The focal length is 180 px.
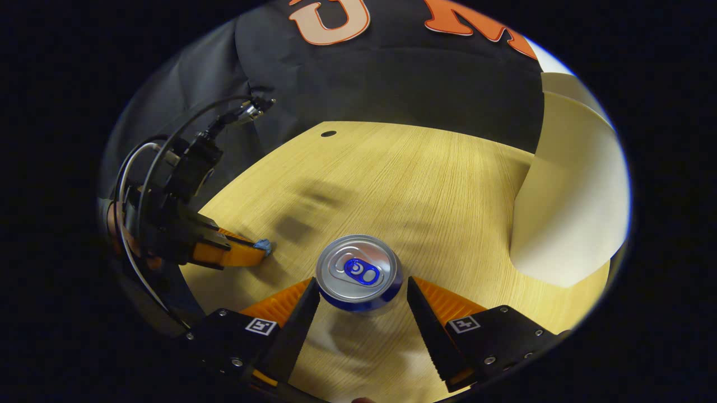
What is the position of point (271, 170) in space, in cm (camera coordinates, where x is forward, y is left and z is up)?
(42.2, 22.9, 10.5)

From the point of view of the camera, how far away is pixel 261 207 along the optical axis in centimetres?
32.4

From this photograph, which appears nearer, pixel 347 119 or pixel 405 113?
pixel 405 113

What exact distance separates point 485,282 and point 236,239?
0.321 m

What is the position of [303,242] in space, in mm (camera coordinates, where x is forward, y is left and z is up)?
(251, 82, -60)

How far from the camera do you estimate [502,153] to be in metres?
0.334

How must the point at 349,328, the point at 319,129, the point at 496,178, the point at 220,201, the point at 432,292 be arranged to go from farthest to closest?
1. the point at 319,129
2. the point at 220,201
3. the point at 496,178
4. the point at 349,328
5. the point at 432,292

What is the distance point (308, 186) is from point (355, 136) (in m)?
0.248

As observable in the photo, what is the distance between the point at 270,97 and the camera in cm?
47.4

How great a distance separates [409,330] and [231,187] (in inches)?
20.94

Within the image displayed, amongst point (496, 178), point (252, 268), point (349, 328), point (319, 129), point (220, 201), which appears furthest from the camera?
point (319, 129)

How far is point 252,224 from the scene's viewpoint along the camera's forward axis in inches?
11.56

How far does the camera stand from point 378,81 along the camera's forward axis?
0.396 m

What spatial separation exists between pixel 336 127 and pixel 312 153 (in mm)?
192

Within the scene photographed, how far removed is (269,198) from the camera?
0.339 metres

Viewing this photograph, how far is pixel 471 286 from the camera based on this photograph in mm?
162

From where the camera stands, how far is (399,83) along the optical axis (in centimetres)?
37.4

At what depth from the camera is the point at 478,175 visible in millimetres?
294

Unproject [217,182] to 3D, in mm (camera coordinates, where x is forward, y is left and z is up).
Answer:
(569, 588, 112)

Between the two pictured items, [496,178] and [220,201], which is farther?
[220,201]

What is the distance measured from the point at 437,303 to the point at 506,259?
0.524 feet

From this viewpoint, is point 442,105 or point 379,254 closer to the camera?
point 379,254

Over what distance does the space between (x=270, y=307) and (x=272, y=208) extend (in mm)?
259
